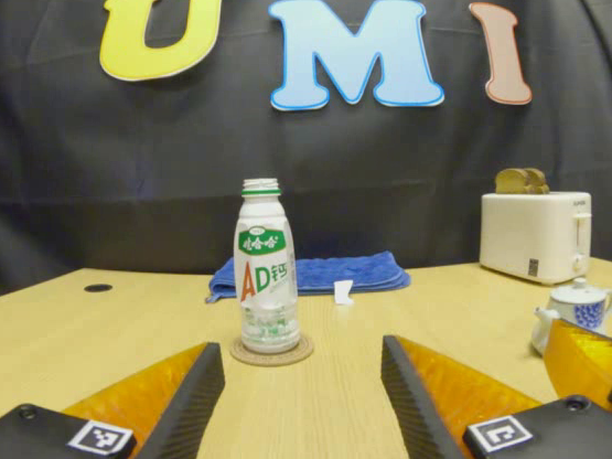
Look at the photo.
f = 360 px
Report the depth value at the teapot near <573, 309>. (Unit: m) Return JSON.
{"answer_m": 0.254}

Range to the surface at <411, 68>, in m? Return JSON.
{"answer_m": 0.662}

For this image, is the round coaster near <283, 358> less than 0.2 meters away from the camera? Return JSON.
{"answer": false}

